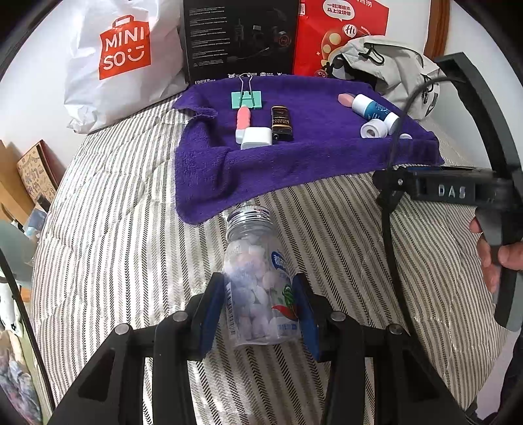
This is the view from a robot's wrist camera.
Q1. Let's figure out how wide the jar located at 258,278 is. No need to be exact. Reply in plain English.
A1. Around 3 centimeters, I'd say.

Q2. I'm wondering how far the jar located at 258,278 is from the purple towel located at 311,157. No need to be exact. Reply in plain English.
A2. Just about 11 centimeters.

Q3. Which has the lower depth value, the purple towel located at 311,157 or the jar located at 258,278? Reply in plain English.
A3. The jar is closer to the camera.

